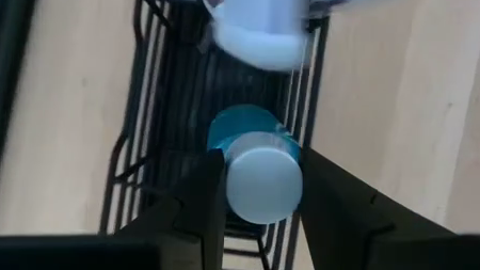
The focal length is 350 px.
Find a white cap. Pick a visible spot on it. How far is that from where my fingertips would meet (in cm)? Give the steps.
Where the fingertips would meet: at (258, 160), depth ≈ 11.0 cm
White cap: at (265, 173), depth ≈ 9.2 cm
Forward = object depth - fingertip depth = 9.2 - 11.0 = -1.8 cm
Right of the fingertips ≈ 0.0 cm
Down from the fingertips ≈ 0.0 cm
Straight-line distance = sqrt(forward^2 + right^2 + down^2) = sqrt((-1.8)^2 + 0.0^2 + 0.0^2) = 1.8 cm
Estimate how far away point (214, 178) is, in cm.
8.2
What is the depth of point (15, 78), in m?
0.224
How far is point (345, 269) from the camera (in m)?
0.069
